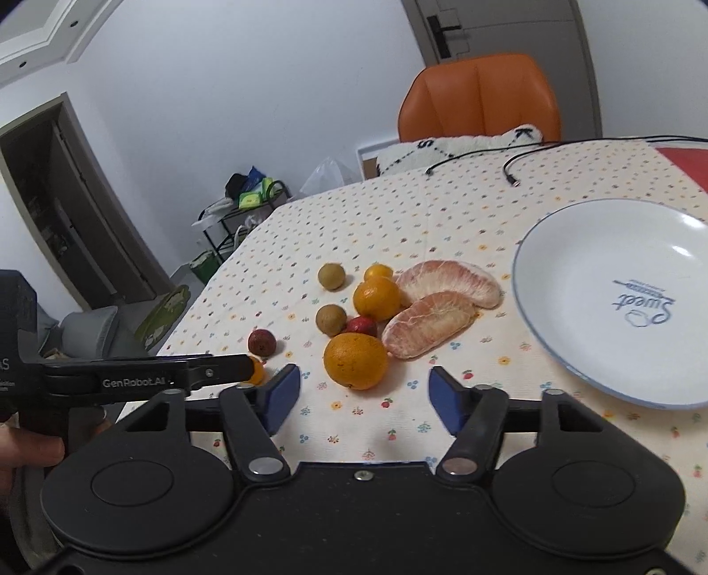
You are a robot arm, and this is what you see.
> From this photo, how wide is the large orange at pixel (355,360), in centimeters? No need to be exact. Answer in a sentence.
Edge to edge, the large orange at pixel (355,360) spans 4 cm.
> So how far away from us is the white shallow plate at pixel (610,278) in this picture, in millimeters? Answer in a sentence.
Seen from the camera, the white shallow plate at pixel (610,278) lies at a depth of 207 mm.
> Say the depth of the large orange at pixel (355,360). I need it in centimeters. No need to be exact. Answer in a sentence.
The z-distance from the camera to the large orange at pixel (355,360) is 21 cm.
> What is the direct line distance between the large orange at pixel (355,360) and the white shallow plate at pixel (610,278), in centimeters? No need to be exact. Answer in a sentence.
The distance separating the large orange at pixel (355,360) and the white shallow plate at pixel (610,278) is roughly 21 cm.
